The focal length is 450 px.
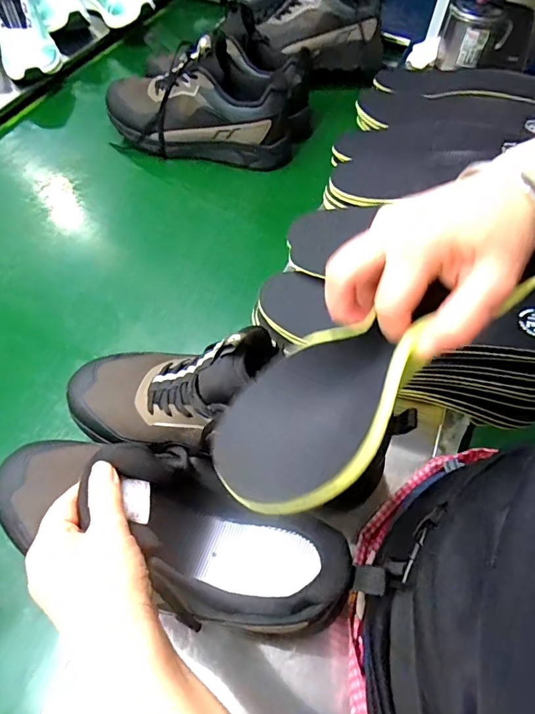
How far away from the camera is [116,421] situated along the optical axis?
1.343 ft

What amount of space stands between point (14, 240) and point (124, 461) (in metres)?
0.468

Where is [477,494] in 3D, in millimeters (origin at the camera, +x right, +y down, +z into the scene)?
(127, 83, 276)

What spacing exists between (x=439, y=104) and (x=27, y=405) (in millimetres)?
772

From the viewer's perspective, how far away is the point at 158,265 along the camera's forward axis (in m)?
0.623

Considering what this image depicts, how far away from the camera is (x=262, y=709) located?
0.491 metres

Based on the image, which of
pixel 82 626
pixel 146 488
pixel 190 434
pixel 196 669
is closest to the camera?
pixel 82 626

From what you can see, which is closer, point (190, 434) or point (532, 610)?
point (532, 610)

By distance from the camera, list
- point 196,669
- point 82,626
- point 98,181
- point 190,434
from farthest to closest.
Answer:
point 98,181 > point 196,669 > point 190,434 > point 82,626

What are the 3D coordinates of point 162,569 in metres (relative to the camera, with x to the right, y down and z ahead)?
(-0.066, 0.133, 0.285)

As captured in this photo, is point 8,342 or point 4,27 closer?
point 8,342

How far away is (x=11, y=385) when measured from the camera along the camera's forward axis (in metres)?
0.508

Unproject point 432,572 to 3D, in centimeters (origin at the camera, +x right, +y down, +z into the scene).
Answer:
(9.5, 12.5, 26.3)

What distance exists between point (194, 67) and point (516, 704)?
751 mm

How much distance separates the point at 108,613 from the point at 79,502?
8.0 cm

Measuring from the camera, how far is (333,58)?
0.876 metres

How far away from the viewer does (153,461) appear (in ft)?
1.016

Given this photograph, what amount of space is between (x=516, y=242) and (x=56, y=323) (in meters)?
0.504

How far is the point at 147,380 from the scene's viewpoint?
16.14 inches

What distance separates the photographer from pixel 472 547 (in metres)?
0.242

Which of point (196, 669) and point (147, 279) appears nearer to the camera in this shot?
point (196, 669)

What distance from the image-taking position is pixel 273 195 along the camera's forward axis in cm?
71.1

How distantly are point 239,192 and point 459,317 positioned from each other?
0.553 meters
